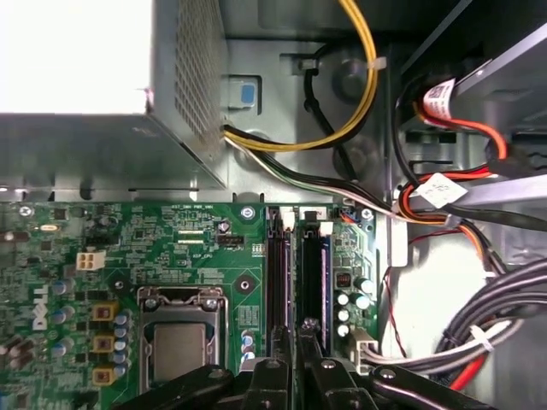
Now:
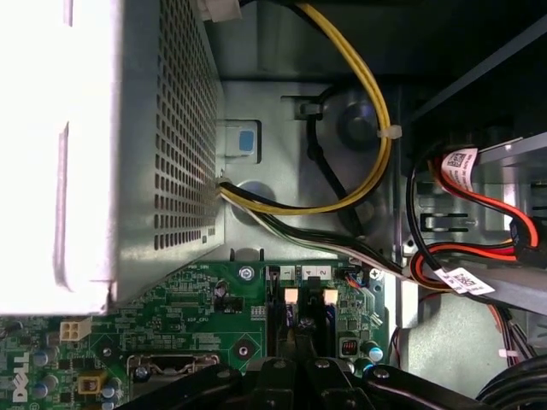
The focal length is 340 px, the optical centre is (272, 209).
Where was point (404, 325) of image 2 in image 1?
[395, 264]
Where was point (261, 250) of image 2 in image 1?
[262, 194]
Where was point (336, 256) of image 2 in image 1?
[331, 199]
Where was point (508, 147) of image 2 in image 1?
[479, 73]
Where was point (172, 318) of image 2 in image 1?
[179, 254]
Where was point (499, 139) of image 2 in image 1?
[472, 68]
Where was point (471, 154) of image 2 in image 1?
[449, 85]
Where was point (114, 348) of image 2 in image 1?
[125, 282]
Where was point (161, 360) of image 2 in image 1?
[168, 292]
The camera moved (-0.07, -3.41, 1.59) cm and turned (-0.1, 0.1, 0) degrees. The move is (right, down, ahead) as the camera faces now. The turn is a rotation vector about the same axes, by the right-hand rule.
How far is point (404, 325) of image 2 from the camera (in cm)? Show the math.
Same point in image 1: (395, 264)
Lens distortion: small
Without the rotation = (395, 264) rotated by (0.1, -0.1, 0) degrees = (394, 263)
Shift in y = 263 - 325 = -62 px
Pixels from centre = 263 - 209 = 54 px
Depth = (focal length · move down - pixels from centre · move ahead) / shift = (340 · (-3.41) - 54 · 1.59) / (-62) = (-1159.4 - 85.86) / (-62) = -1245.26 / (-62) = 20.1 cm
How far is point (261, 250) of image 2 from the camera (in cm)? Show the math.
Same point in image 1: (262, 194)
Lens distortion: small
Without the rotation = (262, 194) rotated by (0.1, -0.1, 0) degrees = (261, 193)
Shift in y = 193 - 250 = -57 px
Pixels from centre = 193 - 209 = -16 px
Depth = (focal length · move down - pixels from centre · move ahead) / shift = (340 · (-3.41) - (-16) · 1.59) / (-57) = (-1159.4 - (-25.44)) / (-57) = -1133.96 / (-57) = 19.9 cm
